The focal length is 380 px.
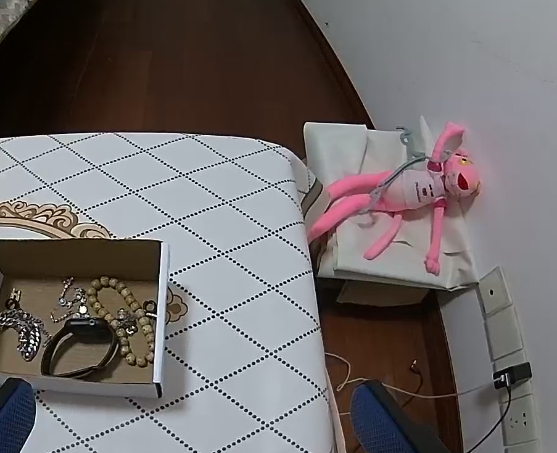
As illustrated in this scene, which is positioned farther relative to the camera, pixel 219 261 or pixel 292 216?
pixel 292 216

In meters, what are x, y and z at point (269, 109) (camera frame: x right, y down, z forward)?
(-0.019, -0.406, 1.287)

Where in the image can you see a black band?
(78,355)

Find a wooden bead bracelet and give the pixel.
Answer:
[127, 320]

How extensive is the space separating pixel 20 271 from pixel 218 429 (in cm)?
24.7

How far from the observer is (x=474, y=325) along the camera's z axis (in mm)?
747

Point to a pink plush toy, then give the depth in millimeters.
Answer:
(410,190), 808 millimeters

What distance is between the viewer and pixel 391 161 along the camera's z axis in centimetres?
92.3

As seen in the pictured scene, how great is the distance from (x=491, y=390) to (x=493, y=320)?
146 millimetres

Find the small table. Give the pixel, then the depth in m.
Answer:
[225, 347], 0.339 m

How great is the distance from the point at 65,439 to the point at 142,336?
12.1cm

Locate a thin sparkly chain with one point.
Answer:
[66,299]

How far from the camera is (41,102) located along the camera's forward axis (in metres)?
1.080

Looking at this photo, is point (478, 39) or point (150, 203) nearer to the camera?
point (150, 203)

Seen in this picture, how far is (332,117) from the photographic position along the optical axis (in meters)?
1.351

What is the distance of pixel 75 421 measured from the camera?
26.2 cm

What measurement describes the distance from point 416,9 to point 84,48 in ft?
4.104

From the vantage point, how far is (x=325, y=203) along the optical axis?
2.000ft

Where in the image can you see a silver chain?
(19, 326)

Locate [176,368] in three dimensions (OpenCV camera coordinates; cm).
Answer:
(-8.9, 12.7, 31.6)

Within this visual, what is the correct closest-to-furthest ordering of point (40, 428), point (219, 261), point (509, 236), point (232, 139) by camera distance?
point (40, 428) → point (219, 261) → point (232, 139) → point (509, 236)

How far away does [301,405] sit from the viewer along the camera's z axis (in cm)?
32.2

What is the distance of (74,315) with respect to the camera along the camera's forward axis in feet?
1.028
